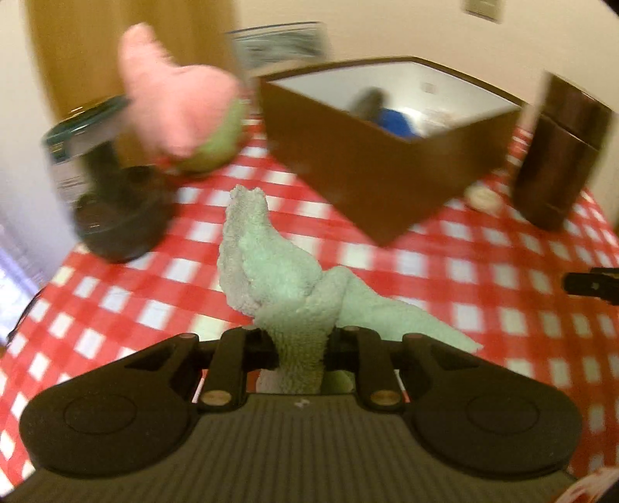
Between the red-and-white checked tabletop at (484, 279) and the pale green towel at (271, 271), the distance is 0.22 m.
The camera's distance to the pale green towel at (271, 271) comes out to 0.15 m.
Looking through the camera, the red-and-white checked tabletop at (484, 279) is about 0.25 m away.
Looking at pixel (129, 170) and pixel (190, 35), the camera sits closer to pixel (129, 170).
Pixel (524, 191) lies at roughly 0.29 m from the camera.
